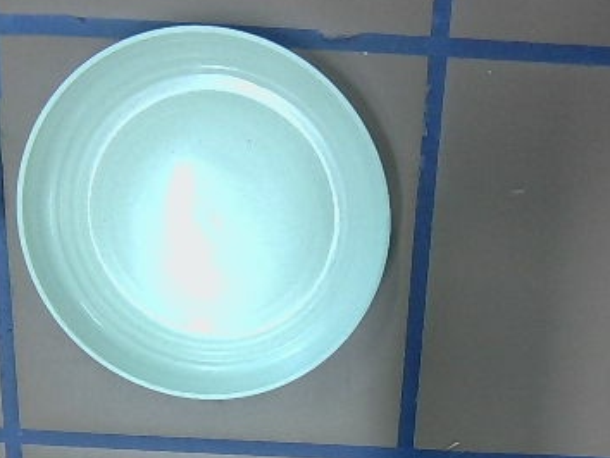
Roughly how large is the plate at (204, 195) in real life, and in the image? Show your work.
Real size: about 19.7 cm
Opposite edges: (203, 26), (203, 396)
Apparent size = 396 - 26 = 370 px
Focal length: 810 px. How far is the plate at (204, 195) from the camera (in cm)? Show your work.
Depth = focal length * real size / apparent size = 810 * 19.7 / 370 = 43.1 cm
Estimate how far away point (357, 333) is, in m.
0.469
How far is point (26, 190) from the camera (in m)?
0.424
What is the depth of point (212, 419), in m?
0.485
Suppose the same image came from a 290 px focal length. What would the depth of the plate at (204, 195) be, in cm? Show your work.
Depth = focal length * real size / apparent size = 290 * 19.7 / 370 = 15.4 cm
